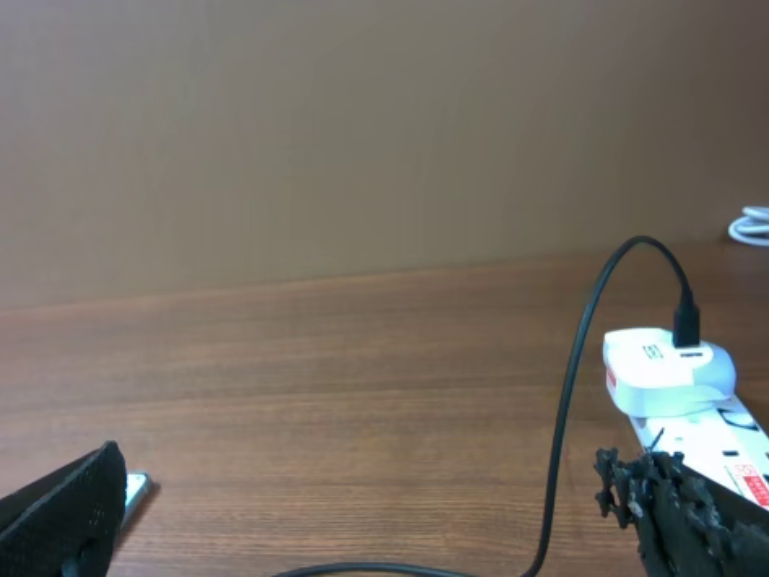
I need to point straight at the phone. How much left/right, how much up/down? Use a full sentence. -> The alignment correction needed for the phone in the end effector's frame is 16.3 centimetres to the left and 20.2 centimetres down.
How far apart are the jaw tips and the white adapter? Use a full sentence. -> The separation between the fingertips and the white adapter measures 27.3 centimetres.
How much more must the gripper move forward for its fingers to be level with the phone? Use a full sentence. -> Depth-wise, along the approach, the phone lies in front of the fingers by 19.3 centimetres.
